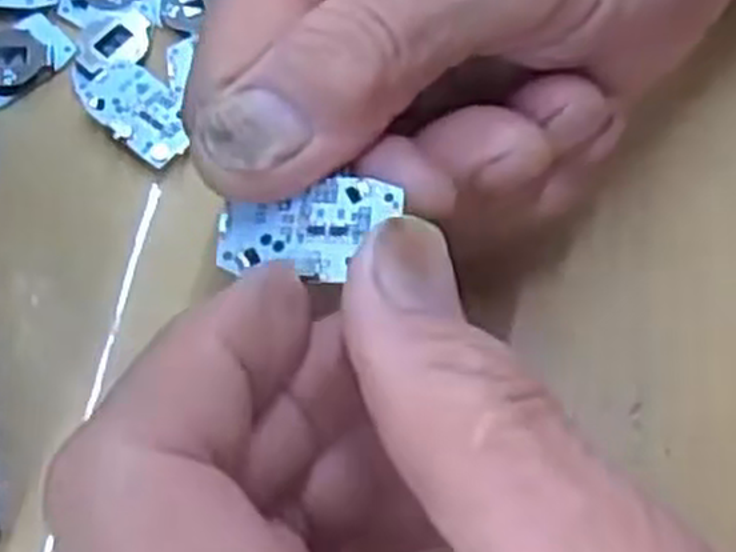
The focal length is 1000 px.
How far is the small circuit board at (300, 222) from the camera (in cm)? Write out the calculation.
Edge pixels: (220, 214), (404, 214)
Real size ~ 3.0 cm
Apparent size = 404 - 220 = 184 px
Distance from the camera = focal length * real size / apparent size = 1000 * 3.0 / 184 = 16.3 cm
